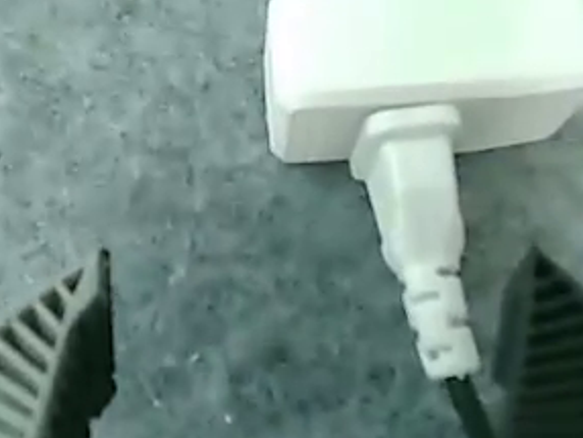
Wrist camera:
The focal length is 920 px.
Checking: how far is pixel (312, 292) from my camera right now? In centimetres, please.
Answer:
15.9 cm.
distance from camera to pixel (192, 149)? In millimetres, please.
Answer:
161 mm.
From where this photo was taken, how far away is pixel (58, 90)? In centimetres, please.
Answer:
16.1 cm.
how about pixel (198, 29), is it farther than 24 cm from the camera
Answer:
No.
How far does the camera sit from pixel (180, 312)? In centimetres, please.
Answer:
15.8 cm.
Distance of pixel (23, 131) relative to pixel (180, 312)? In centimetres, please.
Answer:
4.3 cm.
